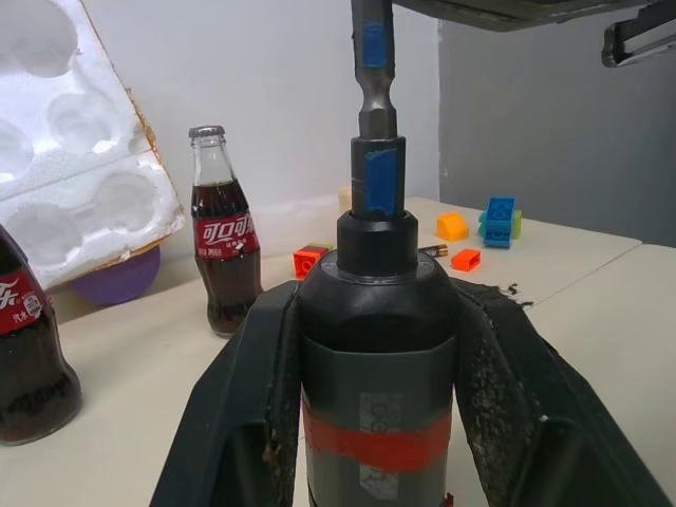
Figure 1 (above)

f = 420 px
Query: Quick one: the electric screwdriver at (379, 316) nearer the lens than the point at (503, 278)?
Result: Yes.
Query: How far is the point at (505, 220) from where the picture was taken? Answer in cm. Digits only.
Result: 50.7
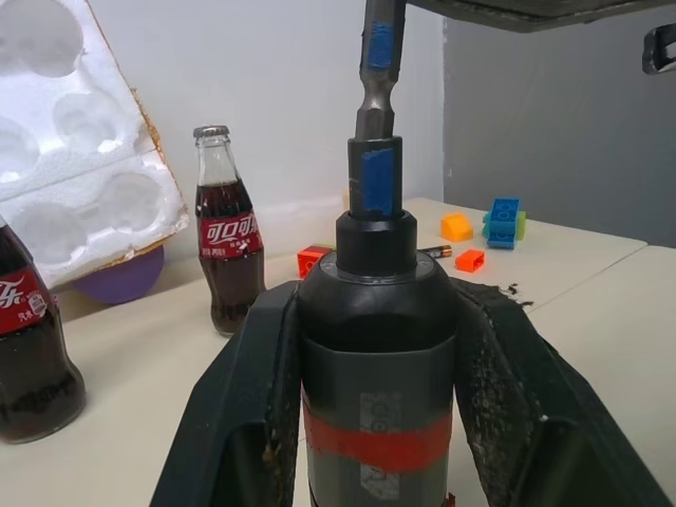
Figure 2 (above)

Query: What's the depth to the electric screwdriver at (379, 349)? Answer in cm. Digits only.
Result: 7.8
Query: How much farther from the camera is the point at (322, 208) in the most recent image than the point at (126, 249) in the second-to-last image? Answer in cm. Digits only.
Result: 20.3
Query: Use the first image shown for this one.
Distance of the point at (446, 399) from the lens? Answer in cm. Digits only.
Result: 8.8
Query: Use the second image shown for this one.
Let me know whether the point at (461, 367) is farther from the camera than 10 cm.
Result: No.
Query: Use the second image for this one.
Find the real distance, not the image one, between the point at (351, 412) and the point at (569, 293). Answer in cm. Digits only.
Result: 37.7
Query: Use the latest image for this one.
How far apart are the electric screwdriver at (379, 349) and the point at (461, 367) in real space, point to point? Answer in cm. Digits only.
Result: 2.0
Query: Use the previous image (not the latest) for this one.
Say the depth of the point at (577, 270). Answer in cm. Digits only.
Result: 43.3
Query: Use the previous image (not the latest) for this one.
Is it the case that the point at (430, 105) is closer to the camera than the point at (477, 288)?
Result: No.
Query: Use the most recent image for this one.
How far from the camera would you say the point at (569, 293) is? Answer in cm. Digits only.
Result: 39.1
